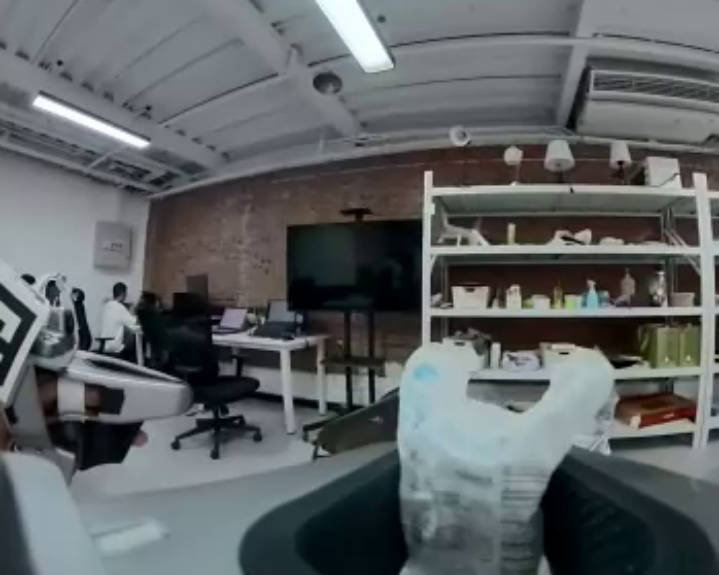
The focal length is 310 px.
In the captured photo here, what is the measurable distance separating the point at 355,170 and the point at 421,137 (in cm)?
72.5

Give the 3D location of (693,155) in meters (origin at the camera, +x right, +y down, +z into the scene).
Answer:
(2.788, -1.269, 1.565)

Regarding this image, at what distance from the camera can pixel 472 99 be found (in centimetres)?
237.9

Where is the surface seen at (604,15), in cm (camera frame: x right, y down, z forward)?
(127.8, -171.6, 112.2)

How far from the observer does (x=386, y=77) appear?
2.302m

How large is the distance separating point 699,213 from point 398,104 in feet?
8.598

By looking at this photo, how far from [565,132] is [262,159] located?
321.3 cm

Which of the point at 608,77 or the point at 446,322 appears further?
the point at 446,322

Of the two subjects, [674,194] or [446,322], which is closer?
[674,194]

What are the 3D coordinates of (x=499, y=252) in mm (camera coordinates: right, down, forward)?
(873, -233, 1836)

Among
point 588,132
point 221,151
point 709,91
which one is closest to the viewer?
point 709,91

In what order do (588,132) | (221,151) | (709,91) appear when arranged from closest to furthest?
(709,91), (588,132), (221,151)

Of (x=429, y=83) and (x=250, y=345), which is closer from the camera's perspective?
(x=429, y=83)

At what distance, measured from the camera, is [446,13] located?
1.545 m

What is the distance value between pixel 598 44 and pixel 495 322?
7.012 feet

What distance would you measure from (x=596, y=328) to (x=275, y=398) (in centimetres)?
320.7

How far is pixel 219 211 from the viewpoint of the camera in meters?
3.925

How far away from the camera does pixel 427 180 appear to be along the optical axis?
2.083 metres

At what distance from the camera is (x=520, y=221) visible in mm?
2290

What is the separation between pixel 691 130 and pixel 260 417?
4530mm

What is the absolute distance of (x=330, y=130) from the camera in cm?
322.0

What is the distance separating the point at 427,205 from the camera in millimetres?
2065

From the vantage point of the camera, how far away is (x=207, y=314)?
269.0cm
